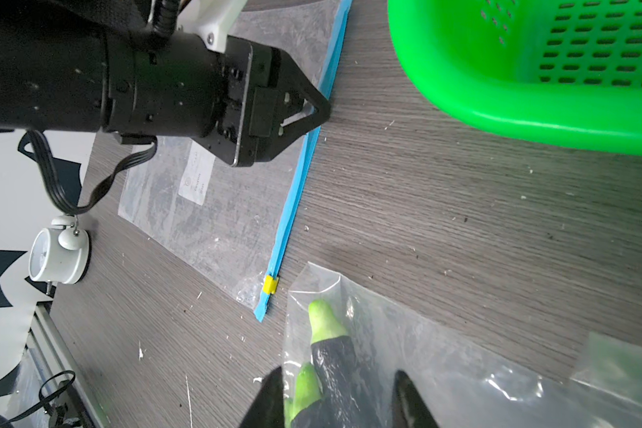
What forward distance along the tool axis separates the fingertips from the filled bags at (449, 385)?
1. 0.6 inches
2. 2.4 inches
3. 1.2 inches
2. 2.4 inches

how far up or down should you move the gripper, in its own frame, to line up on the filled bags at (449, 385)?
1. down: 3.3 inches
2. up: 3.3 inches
1. down: 3.3 inches

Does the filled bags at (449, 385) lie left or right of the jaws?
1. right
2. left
1. right

